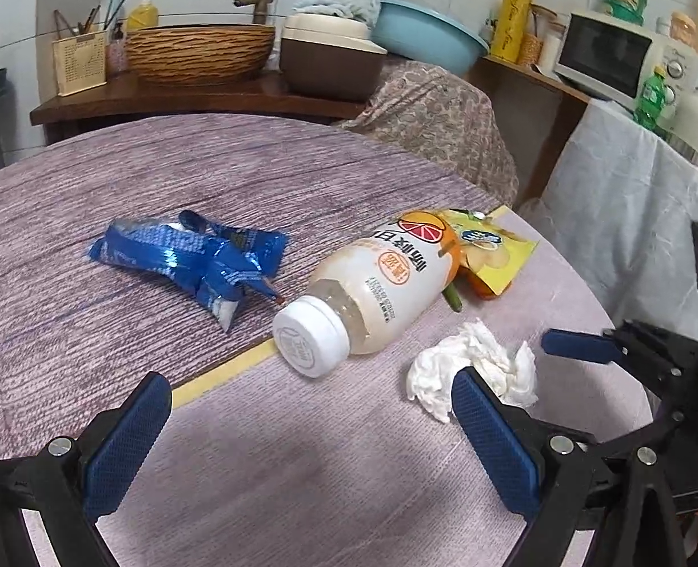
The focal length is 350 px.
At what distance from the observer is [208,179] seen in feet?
1.053

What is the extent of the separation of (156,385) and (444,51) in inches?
35.83

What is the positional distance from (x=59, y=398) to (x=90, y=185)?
0.242 m

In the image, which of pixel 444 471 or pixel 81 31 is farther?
pixel 81 31

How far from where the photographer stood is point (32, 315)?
158 millimetres

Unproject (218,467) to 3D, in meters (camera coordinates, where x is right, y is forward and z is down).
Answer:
(-0.059, 0.140, 0.087)

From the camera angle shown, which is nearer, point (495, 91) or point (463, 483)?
point (463, 483)

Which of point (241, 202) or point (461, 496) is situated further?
point (241, 202)

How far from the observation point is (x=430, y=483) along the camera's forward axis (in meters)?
0.157

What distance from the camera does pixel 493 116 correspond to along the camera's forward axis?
80.2 centimetres

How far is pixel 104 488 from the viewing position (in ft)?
0.189

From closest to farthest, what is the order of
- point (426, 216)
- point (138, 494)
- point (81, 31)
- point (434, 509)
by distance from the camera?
1. point (138, 494)
2. point (434, 509)
3. point (426, 216)
4. point (81, 31)

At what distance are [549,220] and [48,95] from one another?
49.91 inches

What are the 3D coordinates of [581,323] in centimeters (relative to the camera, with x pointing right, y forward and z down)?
(22.9, 28.8, 4.0)

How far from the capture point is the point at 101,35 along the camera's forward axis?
0.531 m

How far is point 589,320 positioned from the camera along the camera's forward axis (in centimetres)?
29.4

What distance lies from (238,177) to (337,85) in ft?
1.456

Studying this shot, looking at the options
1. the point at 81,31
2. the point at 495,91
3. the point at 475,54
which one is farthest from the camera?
the point at 495,91

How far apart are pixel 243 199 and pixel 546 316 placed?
29.6 cm

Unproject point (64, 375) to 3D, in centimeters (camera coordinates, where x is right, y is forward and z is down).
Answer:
(-15.6, 14.3, 5.4)

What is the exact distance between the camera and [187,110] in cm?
60.0

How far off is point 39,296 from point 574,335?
0.357 metres

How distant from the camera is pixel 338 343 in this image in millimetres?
161
